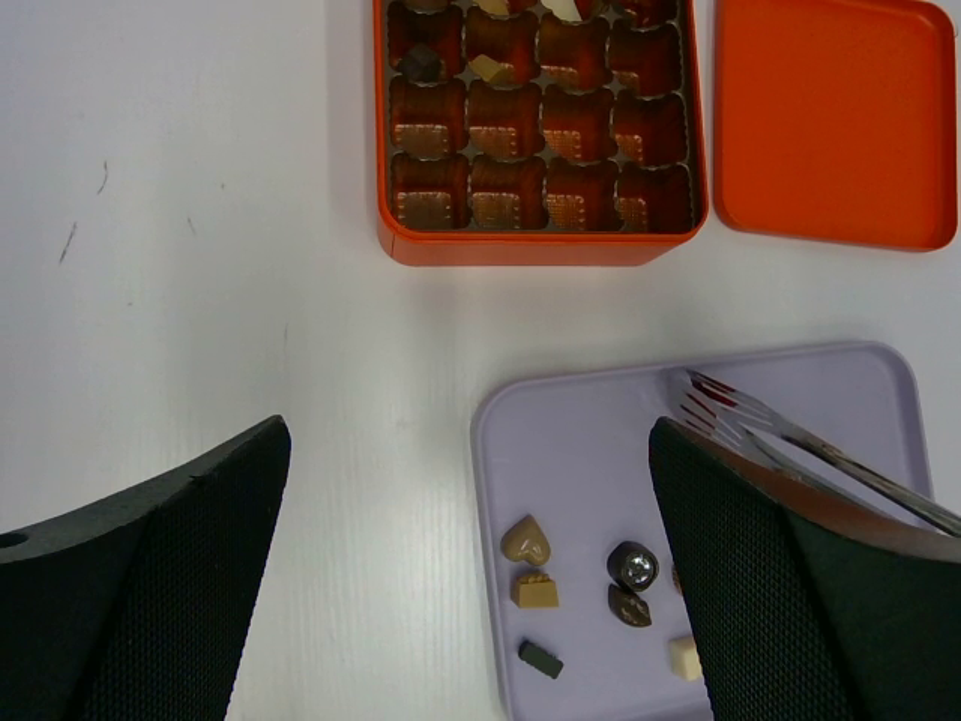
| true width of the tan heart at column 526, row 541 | 2.8 cm |
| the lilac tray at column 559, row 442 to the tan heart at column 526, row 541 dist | 6.2 cm |
